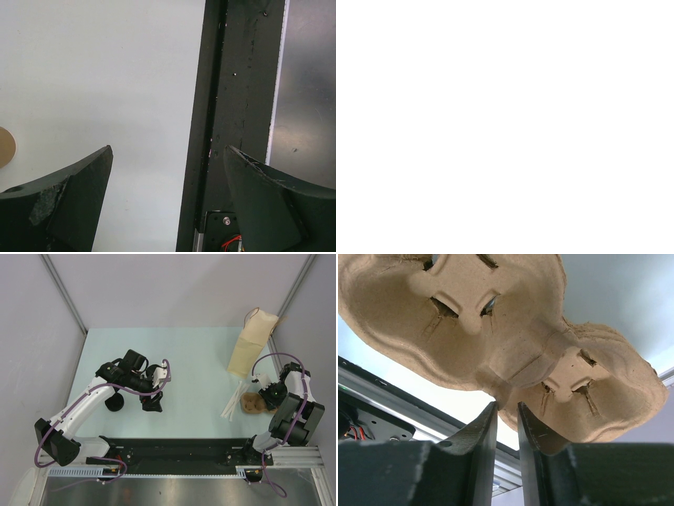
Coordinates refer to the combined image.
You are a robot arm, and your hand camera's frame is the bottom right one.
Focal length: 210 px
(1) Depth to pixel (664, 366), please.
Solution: 7.3 inches
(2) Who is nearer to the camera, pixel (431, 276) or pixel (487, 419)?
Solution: pixel (487, 419)
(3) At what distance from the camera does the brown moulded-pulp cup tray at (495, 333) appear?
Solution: 4.8 inches
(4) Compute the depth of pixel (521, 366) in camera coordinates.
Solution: 4.7 inches
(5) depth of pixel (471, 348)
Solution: 5.5 inches
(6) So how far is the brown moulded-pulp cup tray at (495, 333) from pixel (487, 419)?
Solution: 2.0 inches
